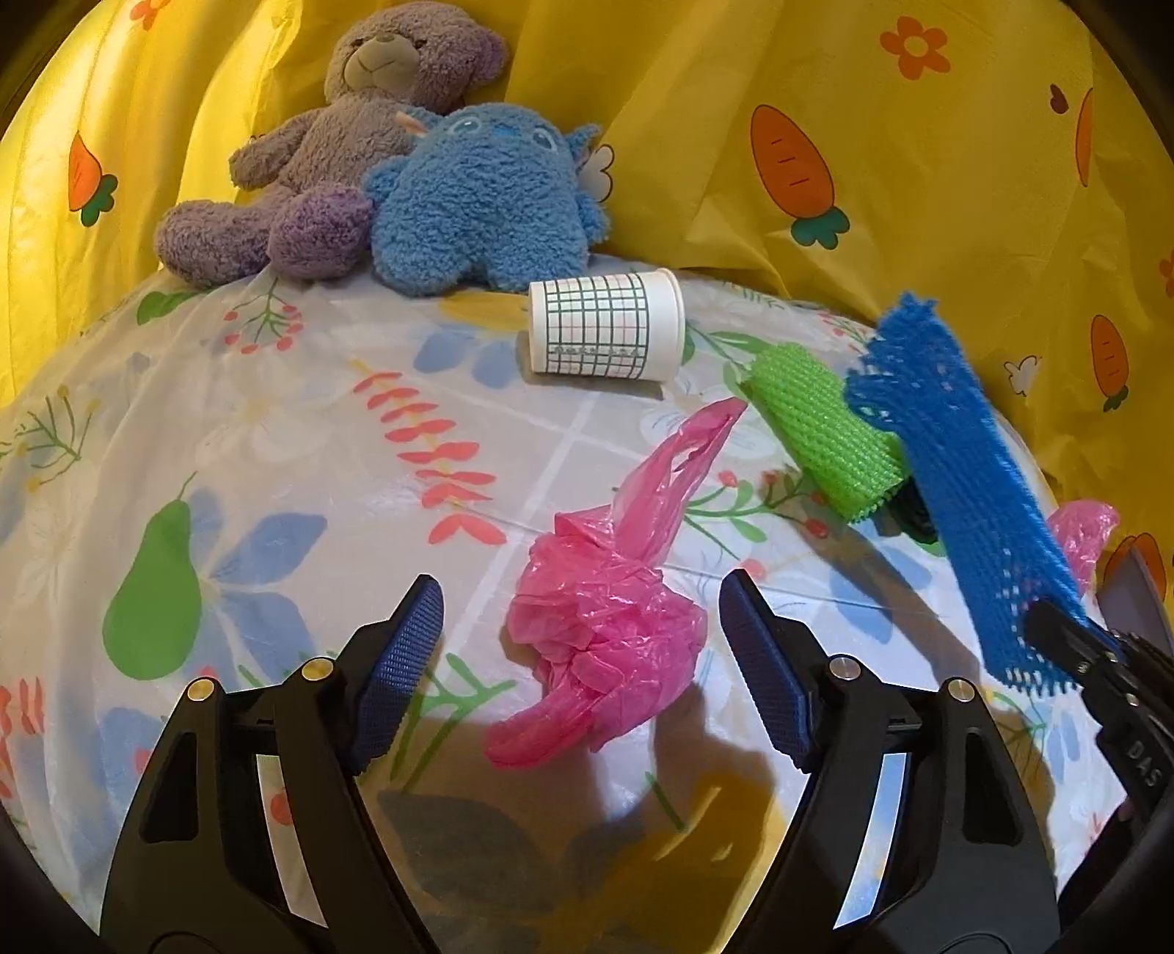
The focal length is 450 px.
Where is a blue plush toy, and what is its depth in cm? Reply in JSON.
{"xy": [485, 197], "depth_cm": 26.9}
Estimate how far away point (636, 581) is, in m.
0.106
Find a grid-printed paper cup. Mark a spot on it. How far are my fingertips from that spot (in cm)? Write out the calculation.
Where the fingertips would meet: at (579, 584), depth ≈ 13.1 cm
Grid-printed paper cup: at (605, 322), depth ≈ 21.6 cm
Forward = object depth - fingertip depth = 21.6 - 13.1 = 8.5 cm
Right of the fingertips ≈ 1.3 cm
Down from the fingertips ≈ -10.7 cm
Distance = sqrt(forward^2 + right^2 + down^2) = sqrt(8.5^2 + 1.3^2 + (-10.7)^2) = 13.7 cm
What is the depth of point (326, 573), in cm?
13.7
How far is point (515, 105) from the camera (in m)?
0.292
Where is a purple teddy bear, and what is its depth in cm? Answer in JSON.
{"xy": [345, 140], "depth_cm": 29.7}
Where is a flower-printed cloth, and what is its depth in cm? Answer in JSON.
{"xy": [241, 412], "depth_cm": 17.9}
